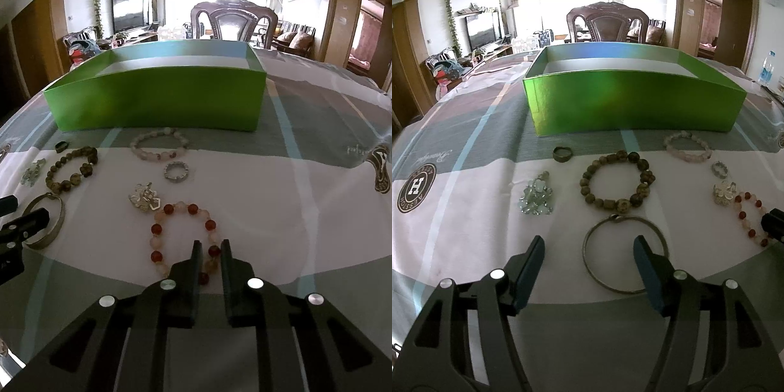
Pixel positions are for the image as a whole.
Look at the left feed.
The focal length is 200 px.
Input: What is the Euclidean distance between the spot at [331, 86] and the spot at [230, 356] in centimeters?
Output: distance from the spot at [331, 86] to the spot at [230, 356] is roughly 54.4 centimeters
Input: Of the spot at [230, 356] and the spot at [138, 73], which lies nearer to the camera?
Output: Of the spot at [230, 356] and the spot at [138, 73], the one in front from the camera's view is the spot at [230, 356].
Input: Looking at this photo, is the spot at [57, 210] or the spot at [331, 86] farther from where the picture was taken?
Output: Between the spot at [331, 86] and the spot at [57, 210], the one that lies farther from the camera is the spot at [331, 86].
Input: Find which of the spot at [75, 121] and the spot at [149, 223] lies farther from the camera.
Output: Comparing the spot at [75, 121] with the spot at [149, 223], the object at greater depth is the spot at [75, 121].
